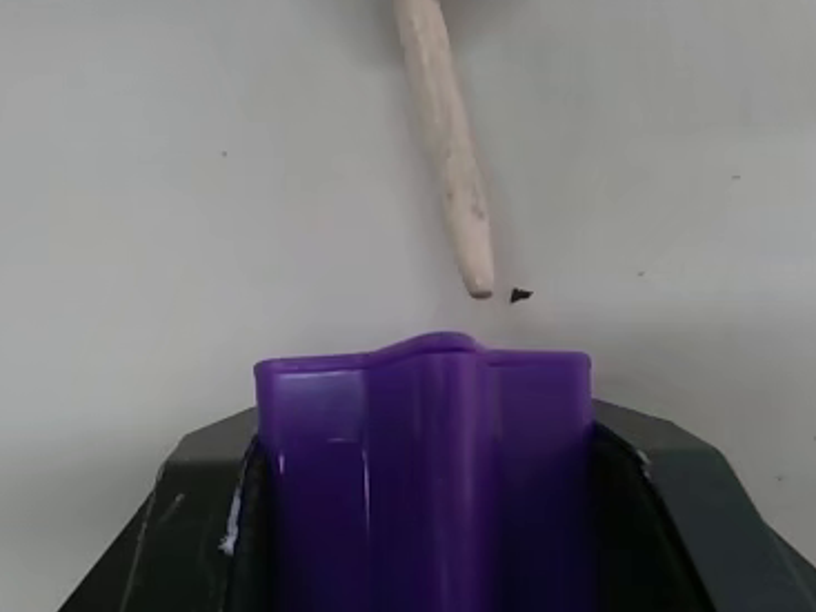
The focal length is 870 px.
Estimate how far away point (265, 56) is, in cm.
10.9
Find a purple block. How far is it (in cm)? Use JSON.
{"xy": [430, 455], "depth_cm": 7.6}
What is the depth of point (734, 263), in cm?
10.3
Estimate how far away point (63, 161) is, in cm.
10.9
